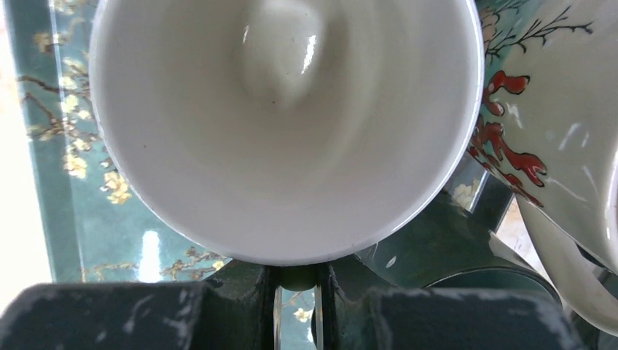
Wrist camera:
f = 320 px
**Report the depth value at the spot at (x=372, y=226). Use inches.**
3.3

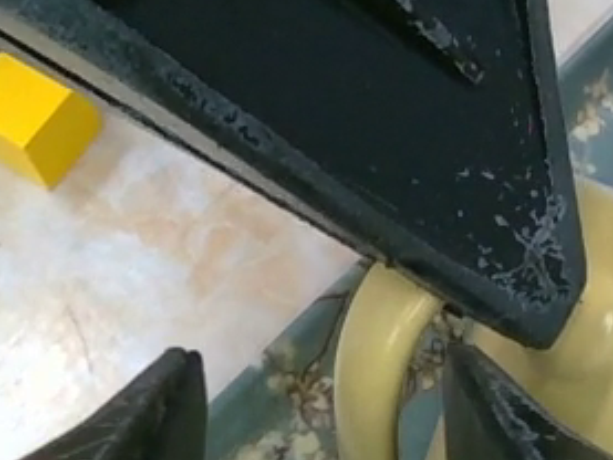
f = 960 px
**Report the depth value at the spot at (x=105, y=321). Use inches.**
10.0

